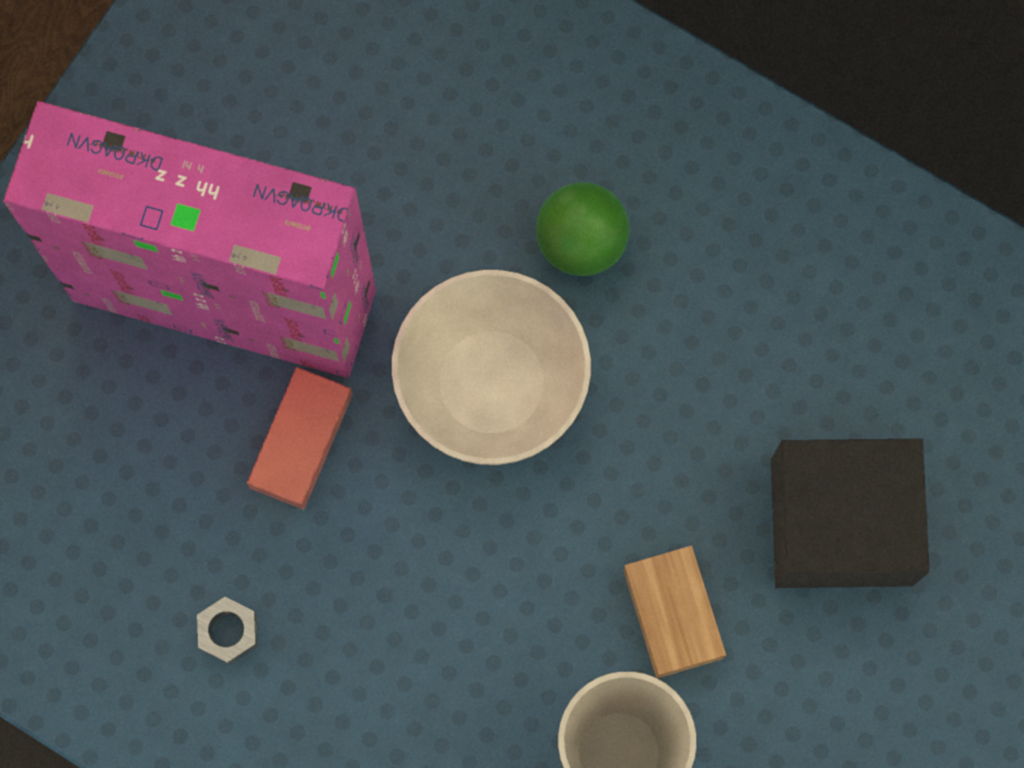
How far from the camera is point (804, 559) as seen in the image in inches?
52.69

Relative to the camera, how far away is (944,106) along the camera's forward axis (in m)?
1.85

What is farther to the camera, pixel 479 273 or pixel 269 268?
pixel 479 273

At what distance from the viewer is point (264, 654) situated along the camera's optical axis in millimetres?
1386

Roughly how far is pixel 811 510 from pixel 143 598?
0.38 meters

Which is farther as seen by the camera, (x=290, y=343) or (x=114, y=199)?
(x=290, y=343)

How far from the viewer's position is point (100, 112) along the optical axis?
57.32 inches

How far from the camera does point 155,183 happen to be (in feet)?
4.04

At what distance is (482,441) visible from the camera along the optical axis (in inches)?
55.21

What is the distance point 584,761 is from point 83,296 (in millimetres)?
392

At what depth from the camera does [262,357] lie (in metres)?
1.42

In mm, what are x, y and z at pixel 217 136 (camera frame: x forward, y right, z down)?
(1453, -176, -148)

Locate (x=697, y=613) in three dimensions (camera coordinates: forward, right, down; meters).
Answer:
(1.370, 0.104, 0.129)

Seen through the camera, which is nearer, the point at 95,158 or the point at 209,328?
the point at 95,158

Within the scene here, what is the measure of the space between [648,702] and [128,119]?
1.535 ft

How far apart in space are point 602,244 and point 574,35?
15.2 centimetres

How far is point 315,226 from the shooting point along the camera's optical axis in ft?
4.03
